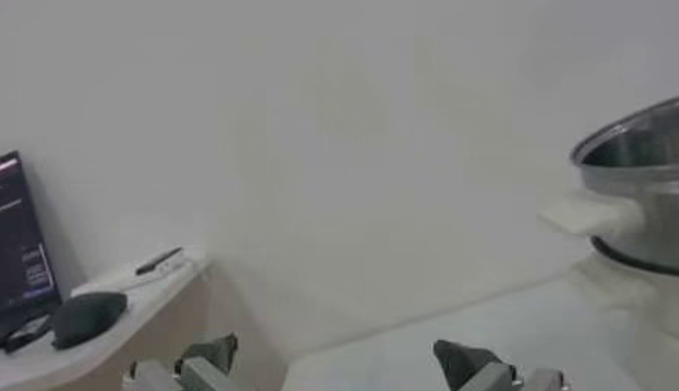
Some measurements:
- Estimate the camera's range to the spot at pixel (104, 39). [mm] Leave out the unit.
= 722
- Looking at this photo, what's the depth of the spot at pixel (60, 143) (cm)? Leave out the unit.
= 75.9
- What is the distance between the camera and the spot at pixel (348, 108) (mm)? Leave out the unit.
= 705
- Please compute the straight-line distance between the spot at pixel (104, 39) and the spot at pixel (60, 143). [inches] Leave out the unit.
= 6.9
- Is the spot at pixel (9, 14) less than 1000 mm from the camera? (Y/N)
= Y
